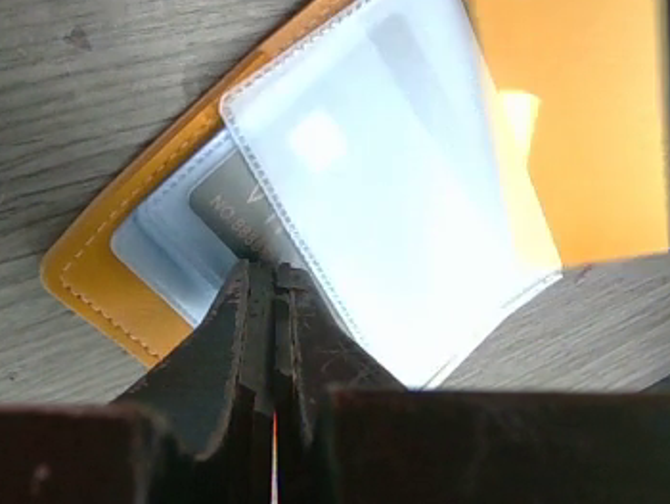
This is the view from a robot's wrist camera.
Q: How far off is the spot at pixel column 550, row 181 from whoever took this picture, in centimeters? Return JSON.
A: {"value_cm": 17.0}
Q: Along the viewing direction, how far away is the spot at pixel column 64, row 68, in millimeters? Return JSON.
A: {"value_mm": 118}
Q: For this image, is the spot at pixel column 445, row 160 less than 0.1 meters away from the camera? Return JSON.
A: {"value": false}
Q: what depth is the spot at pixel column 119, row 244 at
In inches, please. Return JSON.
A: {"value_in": 5.3}
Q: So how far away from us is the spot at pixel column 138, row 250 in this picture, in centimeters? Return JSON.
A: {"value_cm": 13.8}
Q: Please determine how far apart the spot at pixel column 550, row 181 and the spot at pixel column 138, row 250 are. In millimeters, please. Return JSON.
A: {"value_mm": 91}
